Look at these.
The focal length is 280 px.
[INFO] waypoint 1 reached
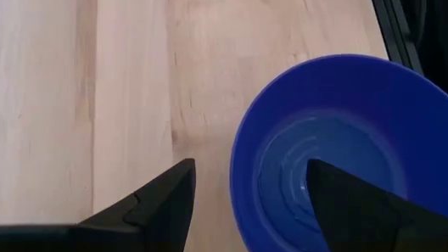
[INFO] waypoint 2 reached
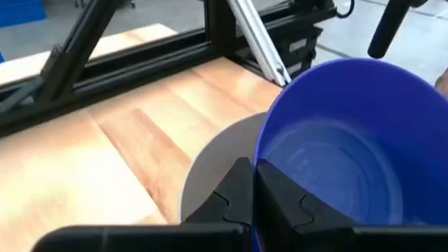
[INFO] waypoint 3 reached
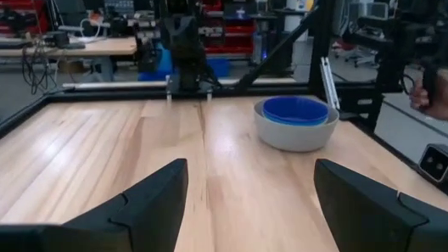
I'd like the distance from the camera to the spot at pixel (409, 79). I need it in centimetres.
80.3 cm
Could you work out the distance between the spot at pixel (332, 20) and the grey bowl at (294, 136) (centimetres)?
40.1 cm
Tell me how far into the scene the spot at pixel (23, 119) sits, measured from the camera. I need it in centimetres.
57.8 cm
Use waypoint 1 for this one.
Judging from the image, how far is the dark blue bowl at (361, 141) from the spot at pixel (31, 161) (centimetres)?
19.7 cm
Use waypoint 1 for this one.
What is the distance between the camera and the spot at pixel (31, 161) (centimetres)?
16.5 cm
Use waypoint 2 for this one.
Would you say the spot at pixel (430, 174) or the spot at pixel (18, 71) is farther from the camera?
the spot at pixel (18, 71)
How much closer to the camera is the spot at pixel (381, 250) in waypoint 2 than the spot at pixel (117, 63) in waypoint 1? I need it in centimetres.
15.2 cm
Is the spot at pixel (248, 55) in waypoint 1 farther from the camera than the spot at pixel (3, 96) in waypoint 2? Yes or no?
no
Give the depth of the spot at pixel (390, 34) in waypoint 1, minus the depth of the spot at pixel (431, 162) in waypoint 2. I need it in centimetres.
7.5 cm
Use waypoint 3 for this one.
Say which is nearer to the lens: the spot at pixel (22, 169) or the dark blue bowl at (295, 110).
the spot at pixel (22, 169)
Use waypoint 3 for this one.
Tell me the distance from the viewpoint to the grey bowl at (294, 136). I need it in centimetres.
46.5 cm
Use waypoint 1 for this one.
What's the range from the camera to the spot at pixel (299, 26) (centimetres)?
20.6 cm
